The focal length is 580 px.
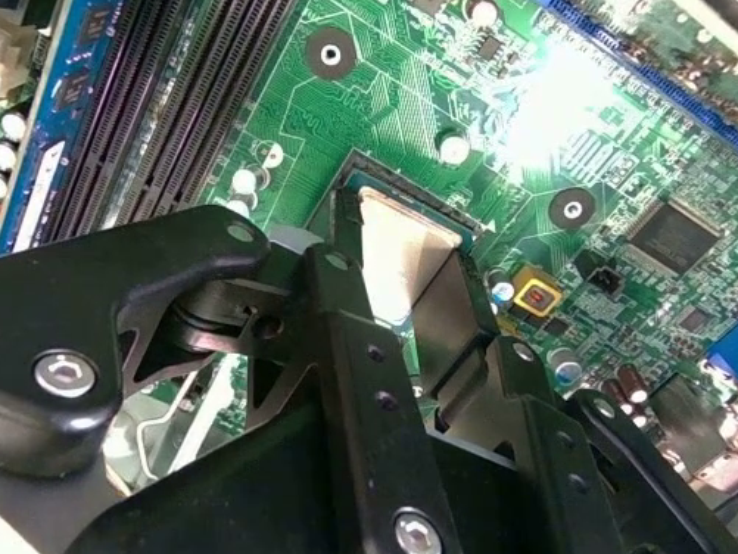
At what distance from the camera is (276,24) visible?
13.2 cm

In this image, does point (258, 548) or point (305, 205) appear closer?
point (258, 548)

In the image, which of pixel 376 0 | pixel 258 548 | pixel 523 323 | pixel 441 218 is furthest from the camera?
pixel 523 323

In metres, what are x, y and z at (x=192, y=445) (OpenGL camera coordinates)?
(-0.051, -0.049, -0.166)

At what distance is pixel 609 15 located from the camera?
0.106 metres

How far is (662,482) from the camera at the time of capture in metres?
0.108

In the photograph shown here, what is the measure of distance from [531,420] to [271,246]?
0.059 meters

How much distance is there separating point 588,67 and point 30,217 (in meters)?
0.138

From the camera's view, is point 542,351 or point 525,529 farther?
point 542,351

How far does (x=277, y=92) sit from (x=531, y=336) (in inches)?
4.07

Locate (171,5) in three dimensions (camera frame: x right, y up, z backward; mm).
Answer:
(-44, 61, -129)

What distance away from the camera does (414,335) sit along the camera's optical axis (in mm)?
159

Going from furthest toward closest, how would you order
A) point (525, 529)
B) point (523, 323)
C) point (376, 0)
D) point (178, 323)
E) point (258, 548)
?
point (523, 323)
point (376, 0)
point (178, 323)
point (525, 529)
point (258, 548)

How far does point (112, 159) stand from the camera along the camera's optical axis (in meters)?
0.147

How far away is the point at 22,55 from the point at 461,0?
0.101m

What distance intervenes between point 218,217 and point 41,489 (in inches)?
2.37

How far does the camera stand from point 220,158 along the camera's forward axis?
6.00 inches

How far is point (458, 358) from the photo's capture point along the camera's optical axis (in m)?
0.132

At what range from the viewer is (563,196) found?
15.8cm

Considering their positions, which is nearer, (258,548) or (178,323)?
(258,548)

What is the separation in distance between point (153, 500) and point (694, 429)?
0.538 feet

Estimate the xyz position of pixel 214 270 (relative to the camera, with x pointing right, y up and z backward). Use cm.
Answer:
(-2.7, 0.1, -10.0)

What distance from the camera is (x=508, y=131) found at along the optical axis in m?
0.149
